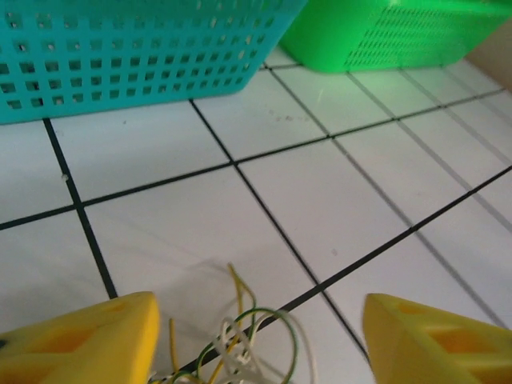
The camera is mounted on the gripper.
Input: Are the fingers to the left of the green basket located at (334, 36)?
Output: yes
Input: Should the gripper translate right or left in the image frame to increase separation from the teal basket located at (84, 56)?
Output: right
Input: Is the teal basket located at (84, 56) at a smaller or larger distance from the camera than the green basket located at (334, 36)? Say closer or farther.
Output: closer
